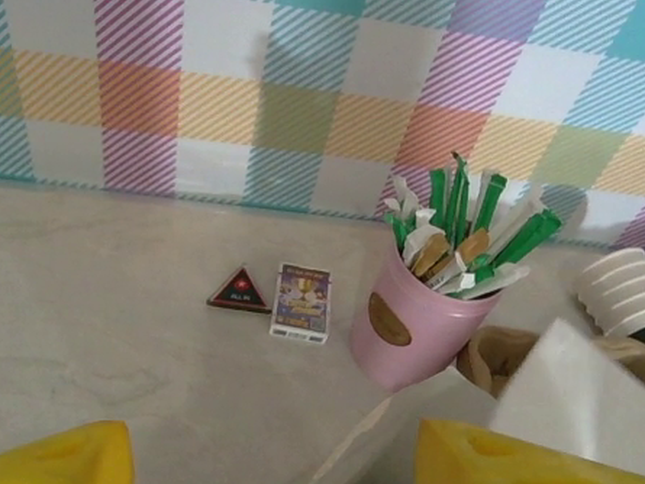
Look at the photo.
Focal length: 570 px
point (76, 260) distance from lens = 59.9 centimeters
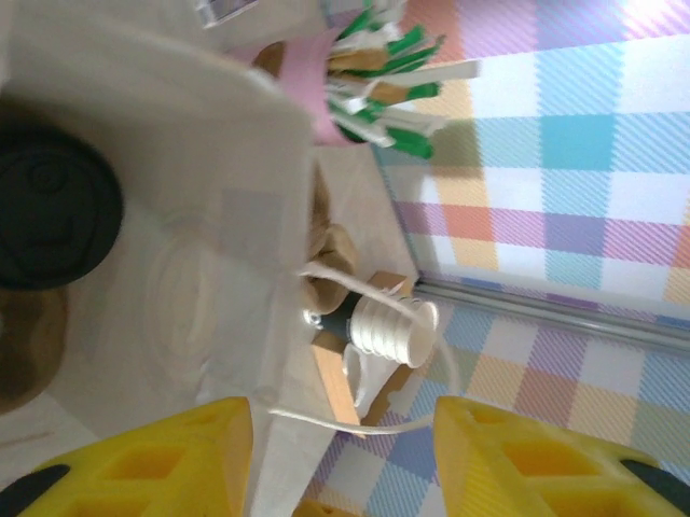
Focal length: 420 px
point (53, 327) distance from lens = 32.1 centimeters
